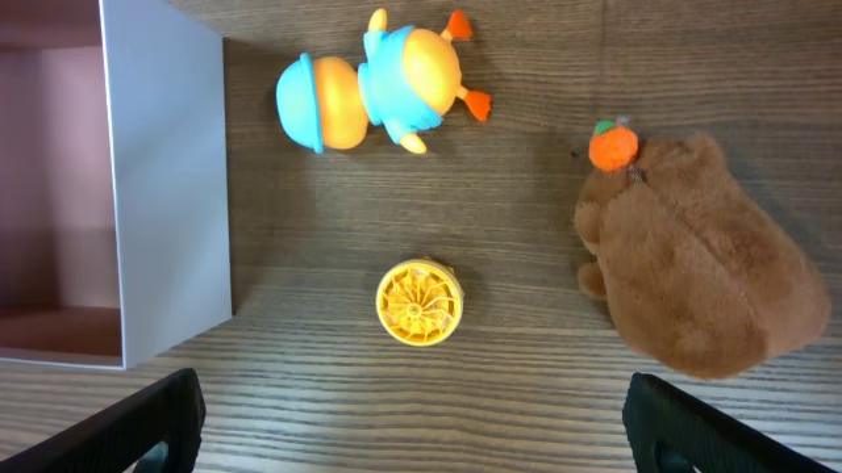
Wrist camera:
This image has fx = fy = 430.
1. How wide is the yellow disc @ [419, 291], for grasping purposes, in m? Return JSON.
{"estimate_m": 0.05}
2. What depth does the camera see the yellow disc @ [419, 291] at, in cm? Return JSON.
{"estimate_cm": 25}
